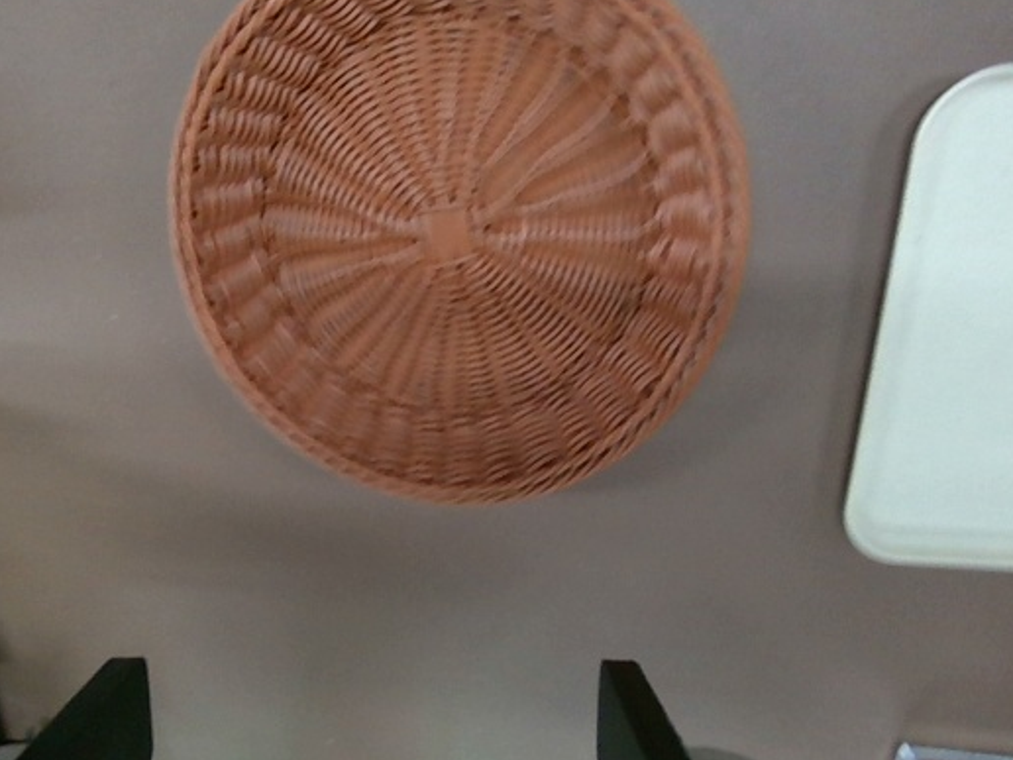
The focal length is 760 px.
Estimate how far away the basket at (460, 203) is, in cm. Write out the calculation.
Actual span ≈ 28.8 cm
Edge pixels: (171, 222), (746, 222)
Span in the image = 746 − 171 = 575 px
Depth = focal length × actual span ÷ span in the image = 760 × 28.8 ÷ 575 = 38.1 cm
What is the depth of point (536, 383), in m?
0.445
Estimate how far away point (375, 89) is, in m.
0.398
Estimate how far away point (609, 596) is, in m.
0.502
